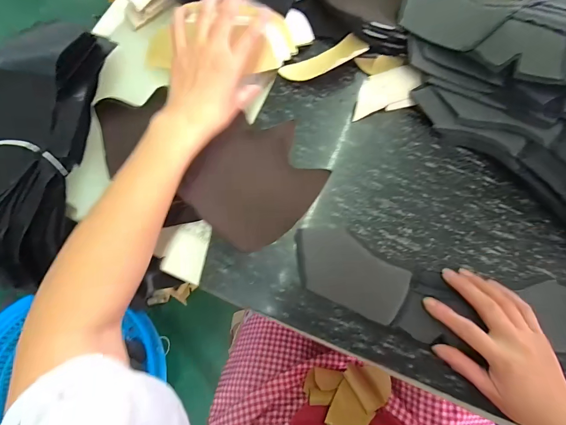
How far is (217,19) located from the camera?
30.9cm

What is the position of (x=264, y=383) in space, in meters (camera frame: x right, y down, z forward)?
(-0.029, 0.264, 0.468)

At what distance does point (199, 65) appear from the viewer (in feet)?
0.990

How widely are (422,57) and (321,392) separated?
0.481m

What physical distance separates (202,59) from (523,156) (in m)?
0.360

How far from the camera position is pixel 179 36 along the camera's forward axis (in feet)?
1.014

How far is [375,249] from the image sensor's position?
348mm

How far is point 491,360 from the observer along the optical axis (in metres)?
0.283

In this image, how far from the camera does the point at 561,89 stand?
0.298 meters

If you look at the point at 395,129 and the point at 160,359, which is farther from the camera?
the point at 160,359

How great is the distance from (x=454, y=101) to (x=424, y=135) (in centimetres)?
4.9

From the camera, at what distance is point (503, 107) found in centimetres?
33.7

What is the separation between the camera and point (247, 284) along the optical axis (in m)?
0.335

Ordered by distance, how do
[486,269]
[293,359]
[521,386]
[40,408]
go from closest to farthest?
[40,408]
[521,386]
[486,269]
[293,359]

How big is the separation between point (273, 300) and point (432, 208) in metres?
0.217

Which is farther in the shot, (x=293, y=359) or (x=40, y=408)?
(x=293, y=359)

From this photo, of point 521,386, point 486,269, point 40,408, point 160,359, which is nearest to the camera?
point 40,408

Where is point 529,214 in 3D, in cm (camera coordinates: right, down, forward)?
(29.8, 0.3, 36.6)

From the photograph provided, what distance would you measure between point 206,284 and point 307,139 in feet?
0.694

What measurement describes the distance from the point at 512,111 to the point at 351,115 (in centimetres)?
17.3

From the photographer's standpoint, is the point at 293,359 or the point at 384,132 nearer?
the point at 384,132

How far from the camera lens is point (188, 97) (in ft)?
0.985

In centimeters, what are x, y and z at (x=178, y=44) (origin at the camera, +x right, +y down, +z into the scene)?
(-10.7, -17.1, 30.9)
